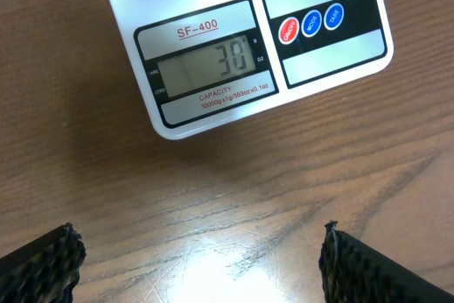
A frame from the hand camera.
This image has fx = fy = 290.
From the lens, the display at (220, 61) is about 6.1 in away.
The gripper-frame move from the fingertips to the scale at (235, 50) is 0.7 in right, 2.0 in up and 3.7 in forward.
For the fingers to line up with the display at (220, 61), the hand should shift 0.4 in right.
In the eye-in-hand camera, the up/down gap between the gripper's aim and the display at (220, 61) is 1.8 in up.
